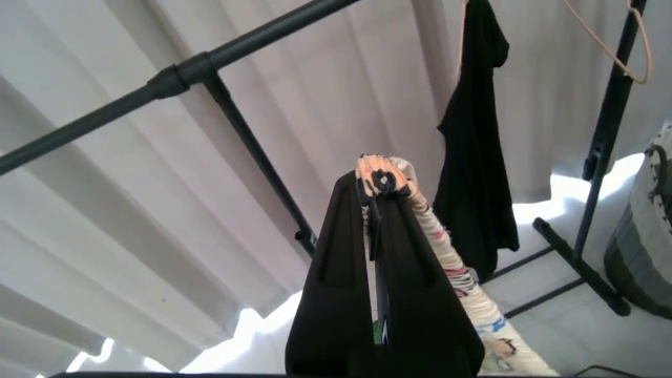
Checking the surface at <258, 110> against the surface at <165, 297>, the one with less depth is the surface at <258, 110>.
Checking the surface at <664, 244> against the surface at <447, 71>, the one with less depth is the surface at <664, 244>.
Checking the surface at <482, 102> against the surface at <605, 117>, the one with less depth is the surface at <482, 102>.
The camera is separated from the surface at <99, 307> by 116.2cm.
